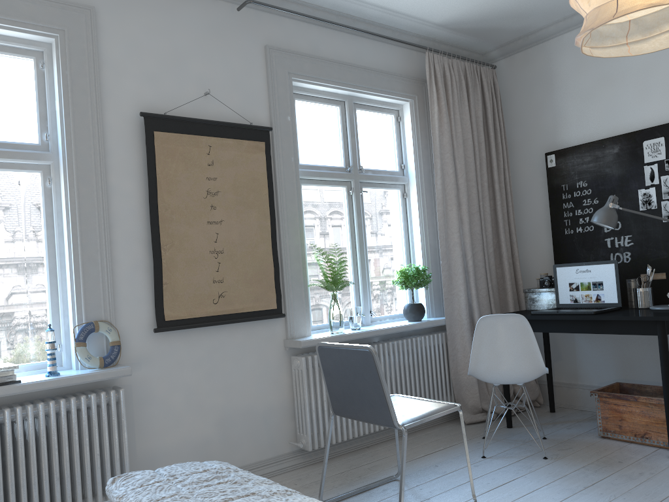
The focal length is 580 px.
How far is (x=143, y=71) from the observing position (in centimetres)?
305

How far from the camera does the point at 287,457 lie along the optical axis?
339cm

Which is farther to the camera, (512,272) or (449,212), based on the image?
(512,272)

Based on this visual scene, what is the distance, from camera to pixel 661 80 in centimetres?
373

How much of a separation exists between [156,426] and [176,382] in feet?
0.77

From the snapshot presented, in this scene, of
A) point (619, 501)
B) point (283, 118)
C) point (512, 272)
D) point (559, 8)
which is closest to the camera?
point (619, 501)

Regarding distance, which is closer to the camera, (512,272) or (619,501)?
(619,501)

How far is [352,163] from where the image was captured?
398cm

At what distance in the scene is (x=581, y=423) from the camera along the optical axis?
12.7 feet

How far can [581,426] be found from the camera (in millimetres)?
3806

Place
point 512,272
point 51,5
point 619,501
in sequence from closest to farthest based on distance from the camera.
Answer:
point 619,501 < point 51,5 < point 512,272

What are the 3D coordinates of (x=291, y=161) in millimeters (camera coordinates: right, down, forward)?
(-267, -617, 3558)

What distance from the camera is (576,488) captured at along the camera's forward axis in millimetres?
2771

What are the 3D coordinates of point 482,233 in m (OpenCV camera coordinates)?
(1.09, -0.21, 4.28)

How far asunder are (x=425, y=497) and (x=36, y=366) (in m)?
1.96

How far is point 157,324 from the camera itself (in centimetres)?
297

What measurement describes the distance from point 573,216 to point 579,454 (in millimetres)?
1722

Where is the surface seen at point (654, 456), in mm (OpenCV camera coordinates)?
(1729, 1054, 3132)

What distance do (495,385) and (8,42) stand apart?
3.12 metres

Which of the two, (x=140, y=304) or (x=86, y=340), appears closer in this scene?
(x=86, y=340)

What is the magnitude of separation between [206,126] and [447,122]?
1.79 m

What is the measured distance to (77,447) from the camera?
2.58 metres

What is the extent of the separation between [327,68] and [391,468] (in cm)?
251
